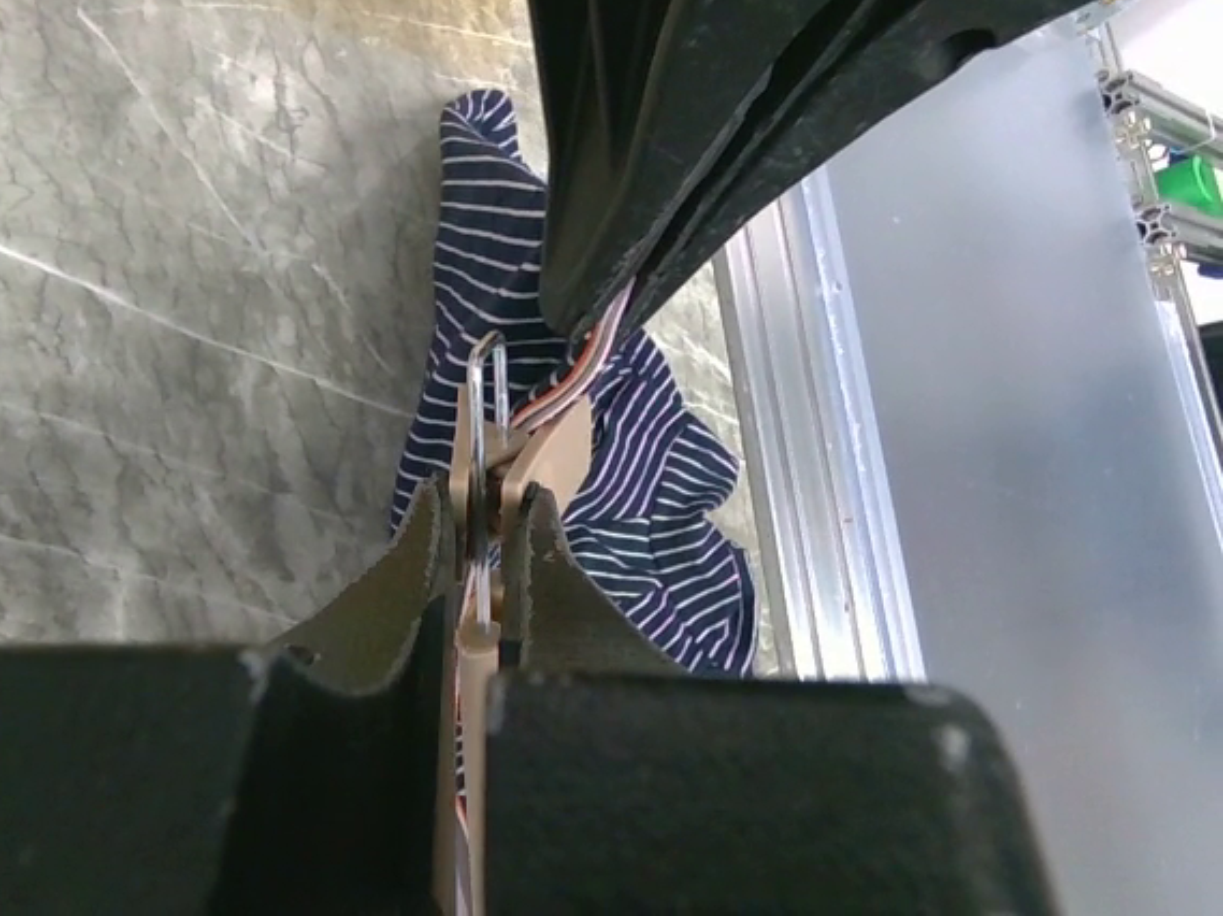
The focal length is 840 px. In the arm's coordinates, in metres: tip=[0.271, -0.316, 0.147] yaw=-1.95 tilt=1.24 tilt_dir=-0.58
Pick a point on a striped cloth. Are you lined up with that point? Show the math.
Striped cloth: pixel (637, 527)
Spot straight below the gripper: (290, 571)
Gap right in the image ≈ 0.130 m
Gap up in the image ≈ 0.025 m
Image right, in the arm's axes = (cos(yaw), sin(yaw)) = (cos(-1.95), sin(-1.95)) = (-0.370, -0.929)
Image up, in the arm's axes = (-sin(yaw), cos(yaw)) = (0.929, -0.370)
Move = gap right · image right + gap up · image up = 0.130 · (-0.370, -0.929) + 0.025 · (0.929, -0.370) = (-0.025, -0.130) m
Target = tip + move = (0.271, -0.316) + (-0.025, -0.130) = (0.246, -0.446) m
Distance to move = √((-0.025)² + (-0.130)²) = 0.132 m
Lined up (within 0.02 m)? 0.132 ≥ 0.02, so no
